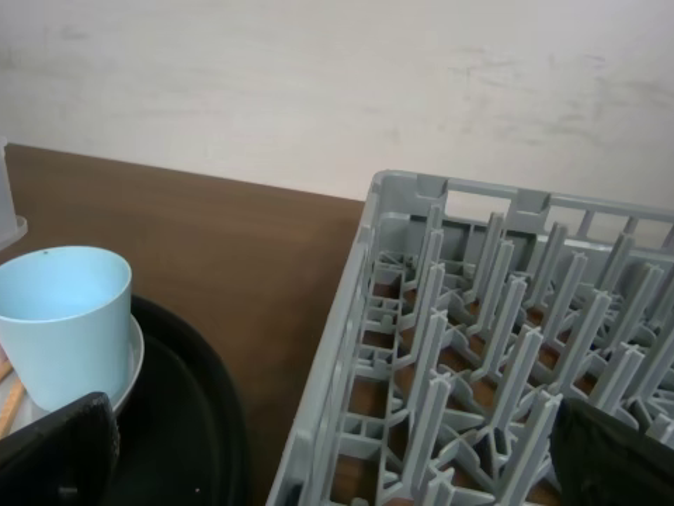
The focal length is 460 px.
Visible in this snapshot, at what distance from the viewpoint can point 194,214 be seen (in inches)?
21.93

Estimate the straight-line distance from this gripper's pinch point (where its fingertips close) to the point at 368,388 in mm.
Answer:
240

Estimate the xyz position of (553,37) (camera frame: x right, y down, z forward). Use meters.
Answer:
(0.237, -0.236, 0.497)

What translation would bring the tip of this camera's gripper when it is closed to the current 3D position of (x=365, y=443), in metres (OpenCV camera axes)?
(0.019, 0.079, 0.178)

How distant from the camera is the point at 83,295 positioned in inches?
11.98

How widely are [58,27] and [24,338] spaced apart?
55.2 centimetres

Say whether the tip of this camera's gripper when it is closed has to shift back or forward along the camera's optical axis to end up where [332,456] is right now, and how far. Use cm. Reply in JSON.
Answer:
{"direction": "forward", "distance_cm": 15.1}

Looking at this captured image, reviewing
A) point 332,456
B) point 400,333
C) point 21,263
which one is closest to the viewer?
point 332,456

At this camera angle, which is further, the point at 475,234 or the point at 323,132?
the point at 323,132

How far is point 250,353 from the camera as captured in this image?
356 millimetres

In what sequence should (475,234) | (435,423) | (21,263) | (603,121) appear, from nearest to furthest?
1. (435,423)
2. (21,263)
3. (475,234)
4. (603,121)

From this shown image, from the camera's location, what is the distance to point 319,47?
55.5 centimetres

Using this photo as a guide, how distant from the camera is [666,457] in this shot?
6.8cm

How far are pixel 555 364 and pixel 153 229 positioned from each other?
0.428 meters

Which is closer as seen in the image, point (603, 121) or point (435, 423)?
point (435, 423)

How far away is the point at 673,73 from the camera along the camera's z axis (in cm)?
48.8

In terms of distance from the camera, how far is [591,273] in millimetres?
445

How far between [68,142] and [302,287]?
1.657 ft

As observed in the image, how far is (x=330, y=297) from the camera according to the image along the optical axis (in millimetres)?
433

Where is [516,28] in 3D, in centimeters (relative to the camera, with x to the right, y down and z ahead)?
(19.7, -24.7, 50.1)

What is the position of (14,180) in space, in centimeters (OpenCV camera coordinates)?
(-43.3, -9.7, 60.1)

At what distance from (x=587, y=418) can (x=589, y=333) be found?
0.855 feet

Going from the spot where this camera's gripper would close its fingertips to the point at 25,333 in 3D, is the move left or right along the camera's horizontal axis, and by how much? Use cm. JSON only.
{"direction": "left", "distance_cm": 17.1}

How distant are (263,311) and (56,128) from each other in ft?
1.720

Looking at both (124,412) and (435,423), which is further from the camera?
(124,412)

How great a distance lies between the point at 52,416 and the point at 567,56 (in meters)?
0.577

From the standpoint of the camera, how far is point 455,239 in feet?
1.532
